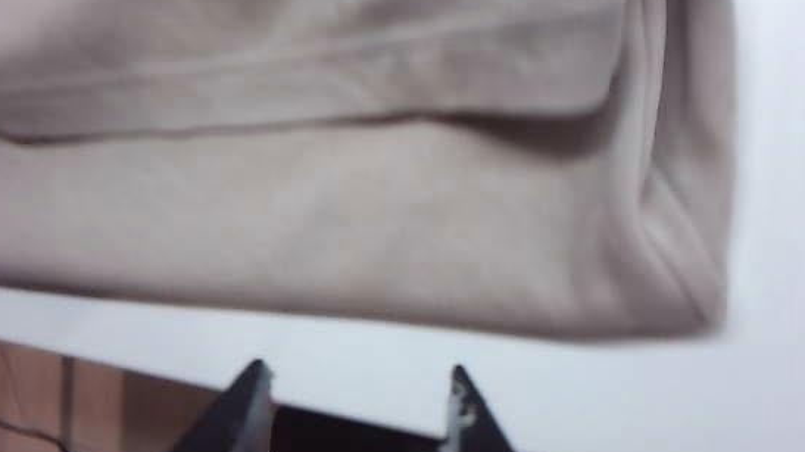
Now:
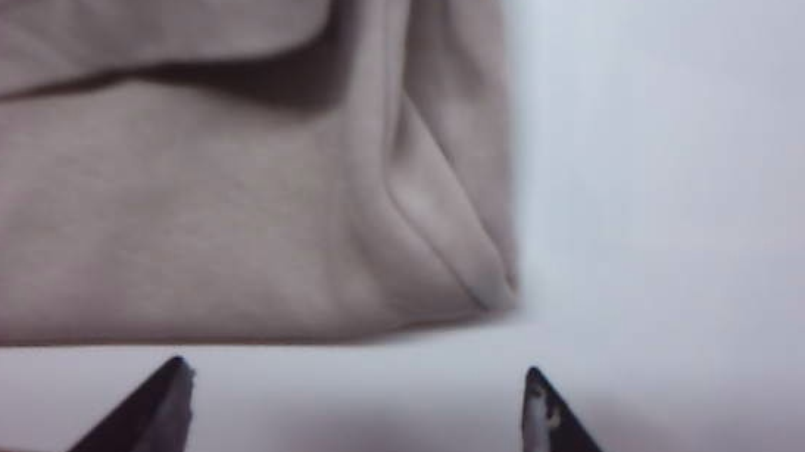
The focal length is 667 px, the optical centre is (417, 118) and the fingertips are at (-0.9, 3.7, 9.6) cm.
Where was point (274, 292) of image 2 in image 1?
[528, 291]
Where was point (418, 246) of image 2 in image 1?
[661, 267]
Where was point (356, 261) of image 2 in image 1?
[605, 274]
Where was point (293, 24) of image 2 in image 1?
[584, 91]
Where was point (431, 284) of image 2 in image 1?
[668, 299]
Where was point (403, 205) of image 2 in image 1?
[650, 234]
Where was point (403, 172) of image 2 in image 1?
[649, 210]
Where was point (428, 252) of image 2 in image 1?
[668, 273]
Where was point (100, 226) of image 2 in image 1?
[384, 226]
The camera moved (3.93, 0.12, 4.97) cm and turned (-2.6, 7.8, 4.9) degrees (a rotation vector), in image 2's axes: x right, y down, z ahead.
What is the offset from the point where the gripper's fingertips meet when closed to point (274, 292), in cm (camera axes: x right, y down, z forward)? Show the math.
Match in image 1: (528, 291)
Lens distortion: small
Corrected for the turn = (528, 291) rotated by (2.6, -7.8, -4.9) degrees = (448, 251)
Shift in x = 448 − 274 = 174 px
Pixels from centre = 448 − 417 = 31 px
Depth = (focal length × move right − pixels from centre × move ahead) ÷ shift = (667 × 3.93 − 31 × 4.97) ÷ 174 = (2621.31 − 154.07) ÷ 174 = 2467.24 ÷ 174 = 14.2 cm
Right of the camera = (x − centre x) × depth ÷ focal length = (274 − 417) × 14.2 ÷ 667 = -3.0 cm
Down from the camera = (y − centre y) × depth ÷ focal length = (292 − 118) × 14.2 ÷ 667 = 3.7 cm
From the fingertips = (right, down, depth) − fingertips = (-3.0, 3.7, 14.2) − (-0.9, 3.7, 9.6) = (-2.1, 0.0, 4.6) cm
Would closing now pinch that exact spot? no
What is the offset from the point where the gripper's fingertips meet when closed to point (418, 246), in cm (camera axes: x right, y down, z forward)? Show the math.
Match in image 1: (661, 267)
Lens distortion: small
Corrected for the turn = (661, 267) rotated by (2.6, -7.8, -4.9) degrees = (571, 214)
Shift in x = 571 − 418 = 153 px
Pixels from centre = 571 − 417 = 154 px
Depth = (focal length × move right − pixels from centre × move ahead) ÷ shift = (667 × 3.93 − 154 × 4.97) ÷ 153 = (2621.31 − 765.38) ÷ 153 = 1855.93 ÷ 153 = 12.1 cm
Right of the camera = (x − centre x) × depth ÷ focal length = (418 − 417) × 12.1 ÷ 667 = 0.0 cm
Down from the camera = (y − centre y) × depth ÷ focal length = (246 − 118) × 12.1 ÷ 667 = 2.3 cm
From the fingertips = (right, down, depth) − fingertips = (0.0, 2.3, 12.1) − (-0.9, 3.7, 9.6) = (0.9, -1.4, 2.5) cm
Would closing now pinch that exact spot? no
